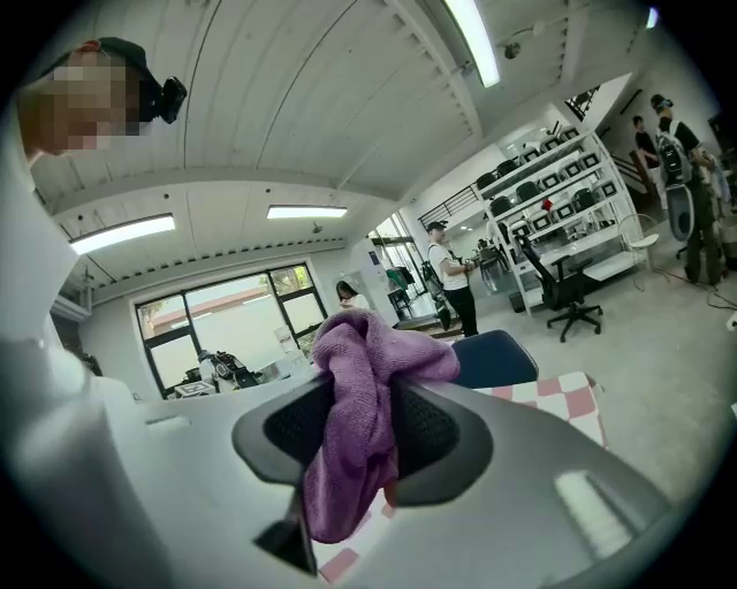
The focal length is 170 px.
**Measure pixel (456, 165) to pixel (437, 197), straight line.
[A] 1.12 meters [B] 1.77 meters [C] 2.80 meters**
B

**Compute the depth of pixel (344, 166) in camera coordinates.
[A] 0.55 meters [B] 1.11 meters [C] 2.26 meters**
C

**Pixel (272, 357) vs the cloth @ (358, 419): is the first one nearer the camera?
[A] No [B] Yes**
A

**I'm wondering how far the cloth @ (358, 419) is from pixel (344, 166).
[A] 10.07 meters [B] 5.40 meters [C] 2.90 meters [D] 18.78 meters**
C

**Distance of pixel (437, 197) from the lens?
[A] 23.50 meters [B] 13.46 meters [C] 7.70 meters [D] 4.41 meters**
D

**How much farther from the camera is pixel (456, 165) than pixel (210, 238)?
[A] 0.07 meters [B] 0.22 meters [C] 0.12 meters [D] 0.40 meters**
D

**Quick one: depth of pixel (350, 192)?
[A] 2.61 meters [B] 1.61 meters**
A

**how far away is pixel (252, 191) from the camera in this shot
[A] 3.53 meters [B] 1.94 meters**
B

